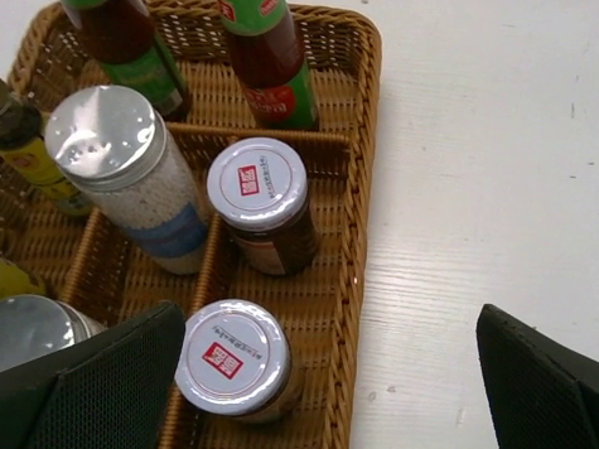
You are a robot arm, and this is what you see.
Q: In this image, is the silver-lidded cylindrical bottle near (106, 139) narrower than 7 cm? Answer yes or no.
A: yes
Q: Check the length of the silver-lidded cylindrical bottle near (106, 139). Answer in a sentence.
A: I'd put the silver-lidded cylindrical bottle near (106, 139) at 12.0 cm.
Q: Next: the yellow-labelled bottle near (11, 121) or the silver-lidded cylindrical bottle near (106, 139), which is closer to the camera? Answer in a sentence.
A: The silver-lidded cylindrical bottle is in front.
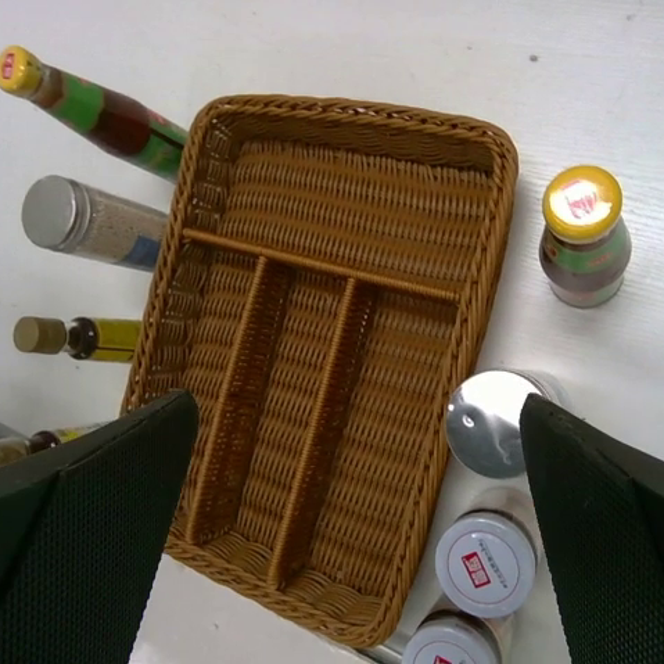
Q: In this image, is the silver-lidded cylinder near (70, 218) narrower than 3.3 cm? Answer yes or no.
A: no
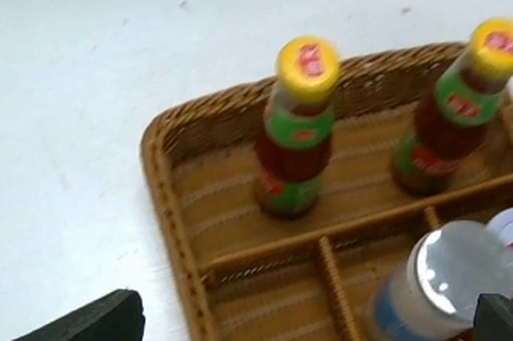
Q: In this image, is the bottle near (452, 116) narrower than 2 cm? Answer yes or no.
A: no
